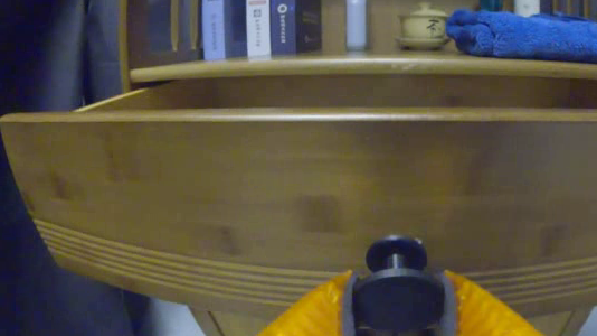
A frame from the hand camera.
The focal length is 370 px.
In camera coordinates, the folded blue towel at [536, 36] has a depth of 10.8 inches.
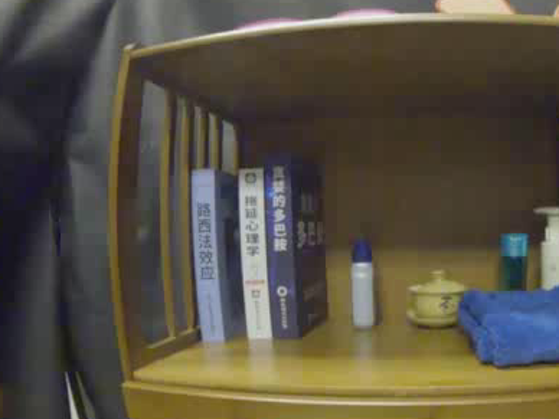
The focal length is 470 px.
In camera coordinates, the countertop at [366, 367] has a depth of 17.4 inches.
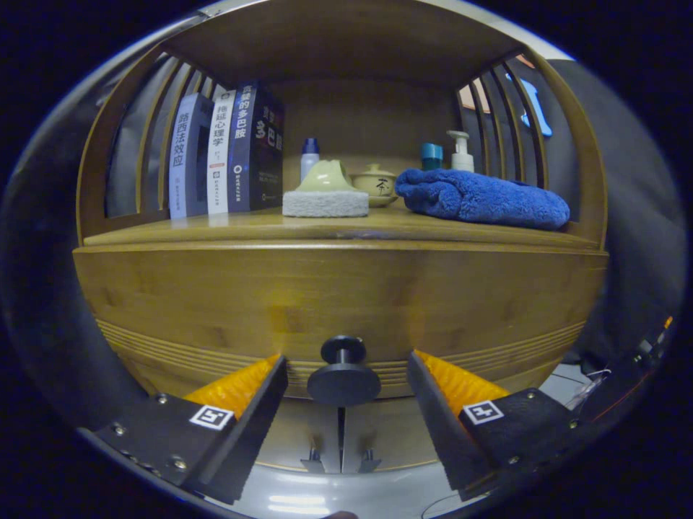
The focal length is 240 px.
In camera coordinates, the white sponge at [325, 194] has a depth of 6.7 inches.
